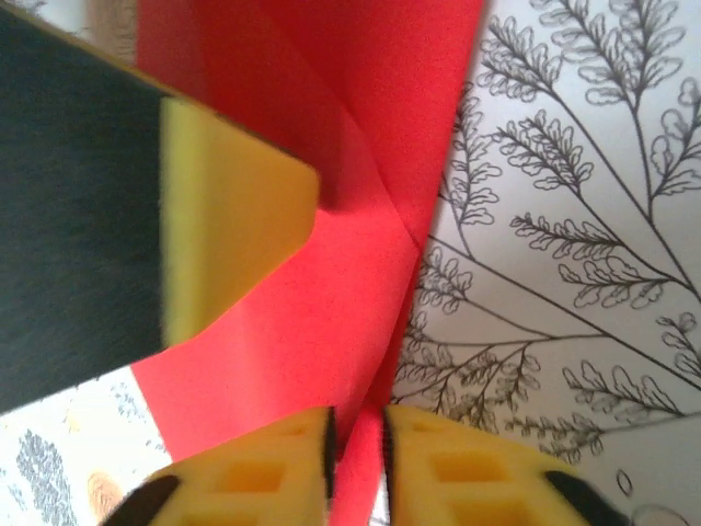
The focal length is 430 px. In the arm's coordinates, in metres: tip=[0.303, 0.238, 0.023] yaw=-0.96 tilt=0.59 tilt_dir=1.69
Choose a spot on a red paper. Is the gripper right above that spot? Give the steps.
Red paper: at (348, 84)
Spot straight below the gripper: (377, 408)
Offset right in the picture ≈ -0.006 m
Offset up in the picture ≈ 0.072 m
Picture right, in the arm's axes = (cos(yaw), sin(yaw)) = (cos(-0.96), sin(-0.96)) = (0.574, -0.819)
Picture up, in the arm's axes = (-sin(yaw), cos(yaw)) = (0.819, 0.574)
Move = offset right * picture right + offset up * picture up = -0.006 * (0.574, -0.819) + 0.072 * (0.819, 0.574) = (0.056, 0.046) m
Target = tip + move = (0.303, 0.238) + (0.056, 0.046) = (0.359, 0.284) m
Distance to move = sqrt(0.056^2 + 0.046^2) = 0.072 m
Lined up (within 0.02 m)? 0.072 >= 0.02, so no
